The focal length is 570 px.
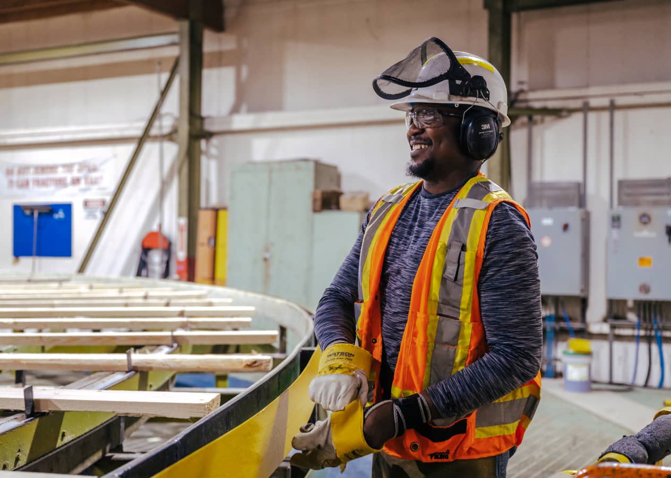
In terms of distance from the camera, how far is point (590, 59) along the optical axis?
636cm

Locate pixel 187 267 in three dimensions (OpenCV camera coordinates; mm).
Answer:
(-2021, 394, 7809)

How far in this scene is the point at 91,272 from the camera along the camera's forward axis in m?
8.78

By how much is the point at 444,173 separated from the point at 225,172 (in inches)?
271

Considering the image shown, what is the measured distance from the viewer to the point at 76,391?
1.50 meters

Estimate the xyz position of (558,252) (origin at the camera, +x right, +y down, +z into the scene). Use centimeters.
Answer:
(233, 14, 599)

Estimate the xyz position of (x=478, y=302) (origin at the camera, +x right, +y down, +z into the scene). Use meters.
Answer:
(0.31, 0.14, 1.25)

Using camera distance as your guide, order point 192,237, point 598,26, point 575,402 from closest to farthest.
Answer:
point 575,402 < point 598,26 < point 192,237

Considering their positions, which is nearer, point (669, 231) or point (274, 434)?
point (274, 434)

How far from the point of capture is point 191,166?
7887 mm

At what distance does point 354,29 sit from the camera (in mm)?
7340

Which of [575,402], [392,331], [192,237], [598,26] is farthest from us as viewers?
[192,237]

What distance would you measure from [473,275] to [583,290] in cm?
533

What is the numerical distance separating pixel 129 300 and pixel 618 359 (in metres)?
5.28

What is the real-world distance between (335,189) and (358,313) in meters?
5.26

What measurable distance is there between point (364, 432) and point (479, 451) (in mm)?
295

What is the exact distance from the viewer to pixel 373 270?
141cm

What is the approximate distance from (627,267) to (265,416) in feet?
17.8

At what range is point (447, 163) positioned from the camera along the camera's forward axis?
1409 millimetres

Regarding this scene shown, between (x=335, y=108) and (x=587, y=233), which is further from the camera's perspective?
(x=335, y=108)

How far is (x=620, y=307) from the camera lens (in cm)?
626

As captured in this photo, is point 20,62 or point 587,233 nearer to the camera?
point 587,233

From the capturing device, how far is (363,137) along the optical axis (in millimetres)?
7238
